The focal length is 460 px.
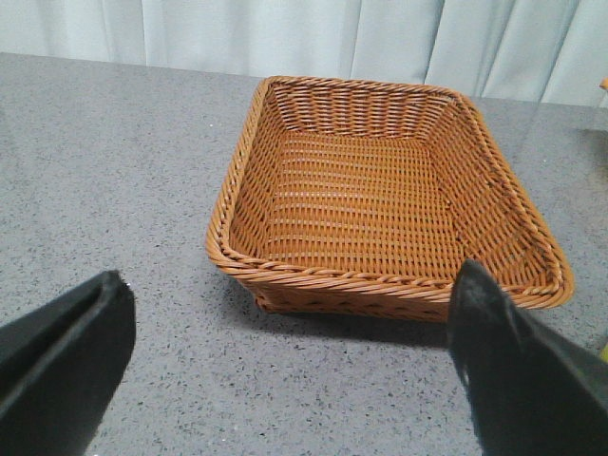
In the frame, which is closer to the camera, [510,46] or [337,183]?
[337,183]

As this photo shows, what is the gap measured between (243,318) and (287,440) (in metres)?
0.09

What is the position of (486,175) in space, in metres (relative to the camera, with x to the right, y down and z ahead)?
(0.163, -0.028, 0.419)

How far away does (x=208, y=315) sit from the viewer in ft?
1.10

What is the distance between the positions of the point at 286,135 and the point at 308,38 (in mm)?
238

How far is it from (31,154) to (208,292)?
10.96 inches

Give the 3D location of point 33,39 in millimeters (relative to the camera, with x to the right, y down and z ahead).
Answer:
(-407, -251, 705)

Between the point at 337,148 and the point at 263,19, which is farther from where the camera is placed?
the point at 263,19

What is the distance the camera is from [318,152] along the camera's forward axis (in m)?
0.52

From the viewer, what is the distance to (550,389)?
7.4 cm

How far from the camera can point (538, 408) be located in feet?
0.25

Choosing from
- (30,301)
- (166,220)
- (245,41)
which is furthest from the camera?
(245,41)

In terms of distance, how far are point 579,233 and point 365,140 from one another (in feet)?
0.79

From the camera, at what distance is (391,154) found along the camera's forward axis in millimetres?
529

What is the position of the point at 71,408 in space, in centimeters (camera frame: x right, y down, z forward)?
(-3.9, 3.4, 8.0)

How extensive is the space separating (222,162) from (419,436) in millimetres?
333

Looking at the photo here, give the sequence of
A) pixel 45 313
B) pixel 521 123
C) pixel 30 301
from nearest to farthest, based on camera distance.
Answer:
pixel 45 313 < pixel 30 301 < pixel 521 123

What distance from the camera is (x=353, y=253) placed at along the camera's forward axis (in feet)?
1.27

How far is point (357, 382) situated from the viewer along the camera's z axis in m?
0.30

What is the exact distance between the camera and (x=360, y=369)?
30.9 centimetres

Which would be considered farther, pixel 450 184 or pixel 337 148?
pixel 337 148

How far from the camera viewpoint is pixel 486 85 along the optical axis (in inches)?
28.97

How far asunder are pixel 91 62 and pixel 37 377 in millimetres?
746
